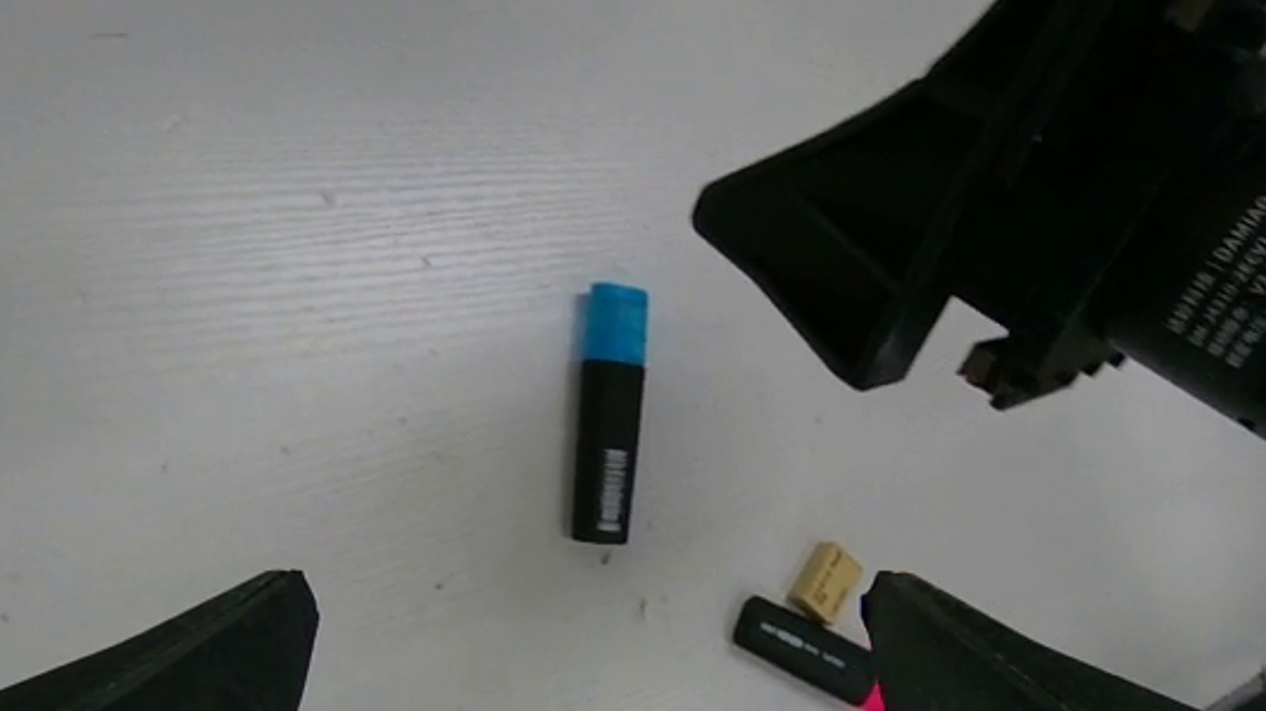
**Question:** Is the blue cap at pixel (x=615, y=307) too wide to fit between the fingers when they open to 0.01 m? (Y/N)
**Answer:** Y

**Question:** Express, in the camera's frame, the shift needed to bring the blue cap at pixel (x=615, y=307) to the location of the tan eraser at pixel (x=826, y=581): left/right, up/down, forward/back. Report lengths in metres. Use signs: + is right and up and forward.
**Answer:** 0.095, -0.114, 0.050

